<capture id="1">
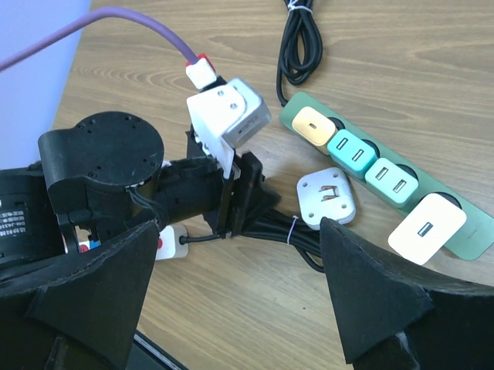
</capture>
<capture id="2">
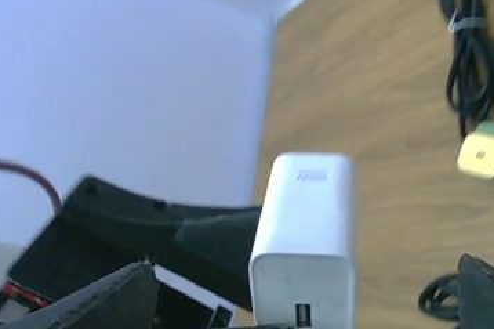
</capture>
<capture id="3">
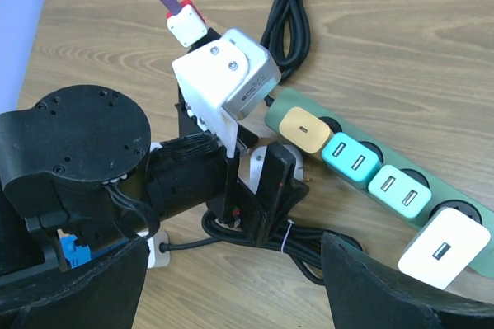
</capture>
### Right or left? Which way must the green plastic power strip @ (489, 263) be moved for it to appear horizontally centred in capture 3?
Left.

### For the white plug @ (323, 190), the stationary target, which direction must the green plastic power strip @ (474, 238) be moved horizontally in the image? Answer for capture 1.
Left.

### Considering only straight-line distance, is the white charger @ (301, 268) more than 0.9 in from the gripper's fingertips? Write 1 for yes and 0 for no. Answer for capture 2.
0

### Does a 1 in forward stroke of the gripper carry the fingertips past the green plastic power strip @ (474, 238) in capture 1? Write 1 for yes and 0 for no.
0

